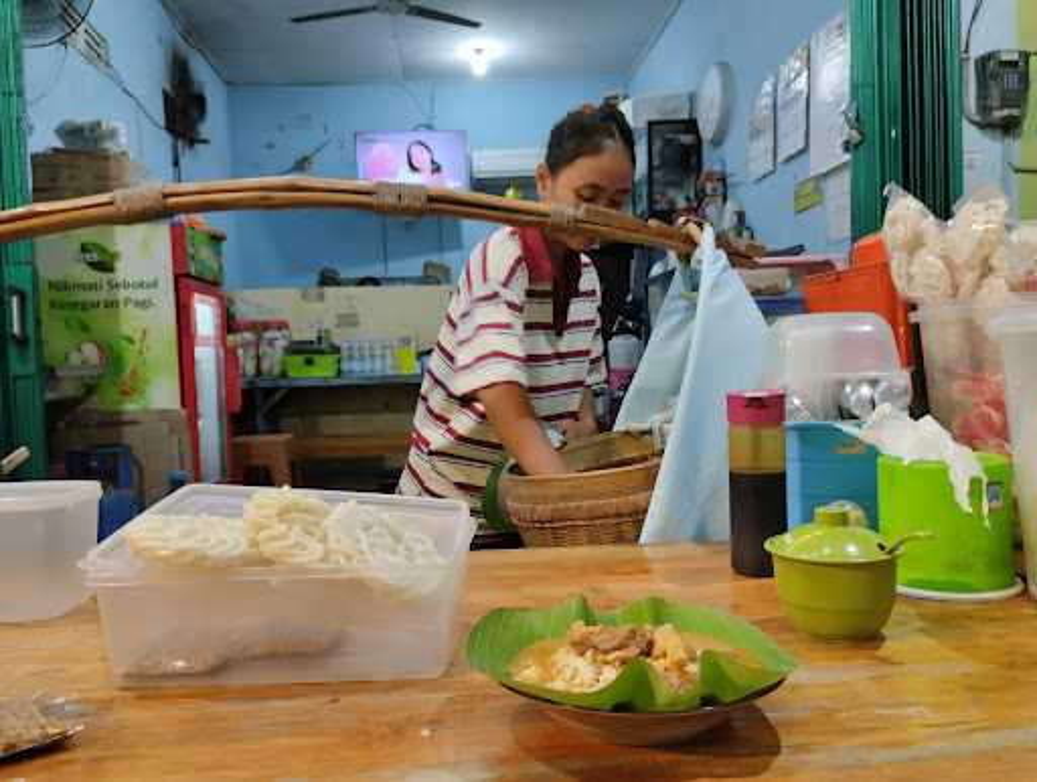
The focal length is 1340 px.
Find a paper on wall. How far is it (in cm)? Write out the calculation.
Location: (829, 94)
Edges: (823, 173), (835, 17)
Apparent span = sqrt((835 - 823)**2 + (173 - 17)**2) = 156 px
True span ~ 34.4 cm
Depth = focal length * true span / apparent span = 1340 * 34.4 / 156 = 295.5 cm
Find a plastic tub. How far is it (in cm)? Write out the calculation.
Location: (278, 606)
Edges: (104, 618), (456, 598)
Apparent span = sqrt((456 - 104)**2 + (618 - 598)**2) = 353 px
True span ~ 26.1 cm
Depth = focal length * true span / apparent span = 1340 * 26.1 / 353 = 99.1 cm
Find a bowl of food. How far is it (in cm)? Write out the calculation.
Location: (628, 665)
Edges: (466, 653), (782, 677)
Apparent span = sqrt((782 - 466)**2 + (677 - 653)**2) = 317 px
True span ~ 21.5 cm
Depth = focal length * true span / apparent span = 1340 * 21.5 / 317 = 90.9 cm
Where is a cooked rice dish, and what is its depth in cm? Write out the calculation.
Location: (610, 657)
Edges: (513, 665), (726, 649)
Apparent span = sqrt((726 - 513)**2 + (665 - 649)**2) = 214 px
True span ~ 14.7 cm
Depth = focal length * true span / apparent span = 1340 * 14.7 / 214 = 92.0 cm
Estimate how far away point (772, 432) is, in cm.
119.2
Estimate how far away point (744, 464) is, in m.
1.203
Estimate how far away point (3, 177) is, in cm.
229.9
